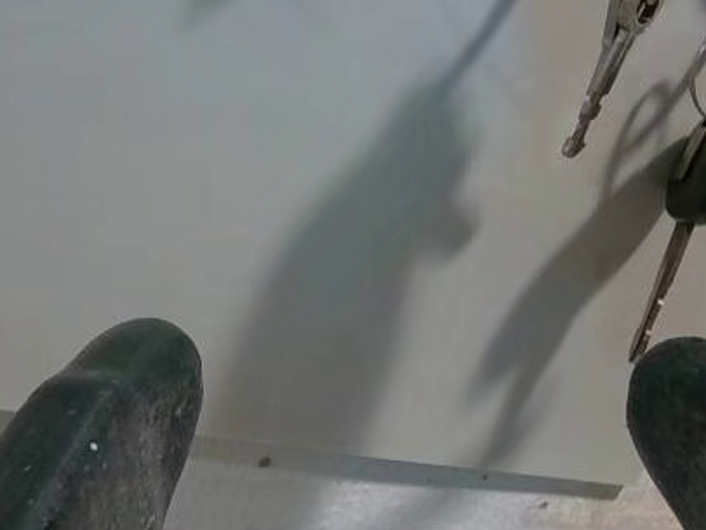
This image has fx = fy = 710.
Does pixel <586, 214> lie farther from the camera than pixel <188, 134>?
yep
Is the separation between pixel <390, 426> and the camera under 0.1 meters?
nope
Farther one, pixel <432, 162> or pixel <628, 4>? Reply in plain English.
Between pixel <432, 162> and pixel <628, 4>, the object deeper in the scene is pixel <432, 162>.
